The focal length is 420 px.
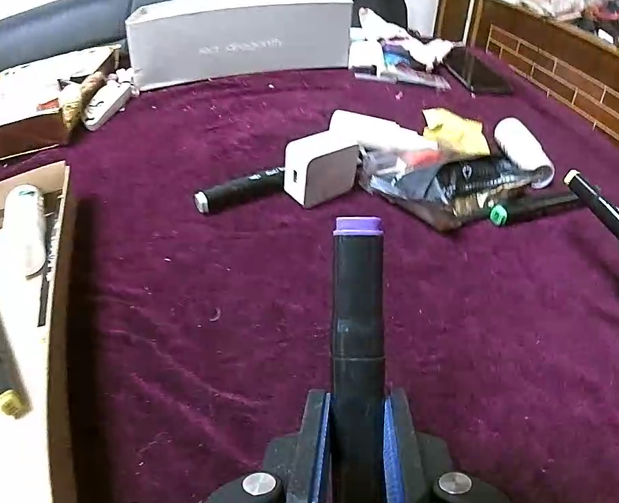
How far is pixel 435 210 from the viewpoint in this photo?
284 millimetres

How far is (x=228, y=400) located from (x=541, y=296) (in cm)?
20.3

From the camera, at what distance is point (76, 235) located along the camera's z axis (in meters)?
0.280

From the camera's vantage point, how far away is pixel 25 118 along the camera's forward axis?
34.9cm

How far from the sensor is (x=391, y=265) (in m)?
0.259

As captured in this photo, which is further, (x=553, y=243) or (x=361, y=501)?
(x=553, y=243)

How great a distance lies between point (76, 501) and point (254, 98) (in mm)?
429

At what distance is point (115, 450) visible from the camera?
0.165 meters

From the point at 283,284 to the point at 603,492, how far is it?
0.214 m

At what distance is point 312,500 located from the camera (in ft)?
0.226

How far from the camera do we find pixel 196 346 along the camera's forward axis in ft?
0.696

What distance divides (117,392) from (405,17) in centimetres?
174.4

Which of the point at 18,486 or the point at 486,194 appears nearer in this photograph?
the point at 18,486

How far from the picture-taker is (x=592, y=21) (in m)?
0.865

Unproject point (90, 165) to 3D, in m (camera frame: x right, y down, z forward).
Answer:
(-0.209, -0.086, 0.355)

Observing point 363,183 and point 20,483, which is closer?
point 20,483

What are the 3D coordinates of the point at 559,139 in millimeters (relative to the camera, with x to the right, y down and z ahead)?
(302, -147, 437)
